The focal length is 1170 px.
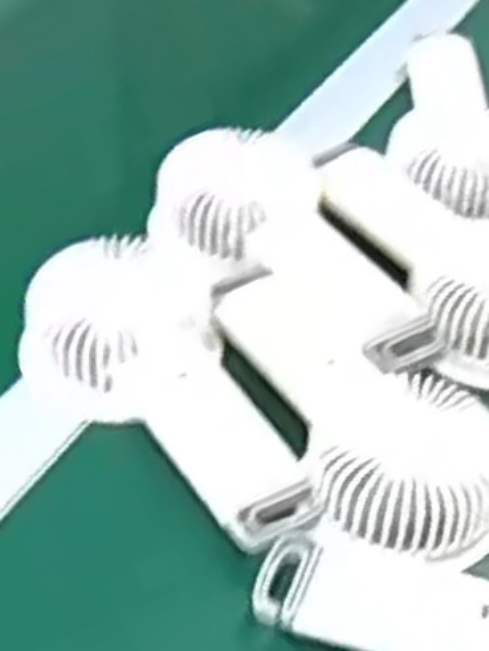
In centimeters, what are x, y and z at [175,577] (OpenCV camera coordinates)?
(-3.3, 11.9, 55.1)

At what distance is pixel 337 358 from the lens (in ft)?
1.694

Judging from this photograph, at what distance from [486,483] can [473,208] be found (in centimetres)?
17.4

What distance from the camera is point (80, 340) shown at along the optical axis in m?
0.522

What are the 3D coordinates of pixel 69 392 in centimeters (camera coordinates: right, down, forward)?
(-7.6, 3.0, 51.9)

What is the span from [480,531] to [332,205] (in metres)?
0.219

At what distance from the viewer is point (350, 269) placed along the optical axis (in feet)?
1.870

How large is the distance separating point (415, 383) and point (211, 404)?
0.287 feet

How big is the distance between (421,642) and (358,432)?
9.7cm

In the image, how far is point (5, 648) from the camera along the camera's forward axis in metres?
0.518

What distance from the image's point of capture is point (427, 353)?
1.807 ft

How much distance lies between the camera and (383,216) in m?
0.614

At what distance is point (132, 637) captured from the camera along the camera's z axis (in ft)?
1.769

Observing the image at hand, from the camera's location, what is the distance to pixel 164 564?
1.808 ft

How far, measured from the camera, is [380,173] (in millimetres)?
637

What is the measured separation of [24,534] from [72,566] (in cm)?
2.6

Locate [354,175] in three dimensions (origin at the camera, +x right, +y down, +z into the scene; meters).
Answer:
(0.060, -0.080, 0.642)

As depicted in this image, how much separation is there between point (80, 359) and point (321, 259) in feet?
0.435
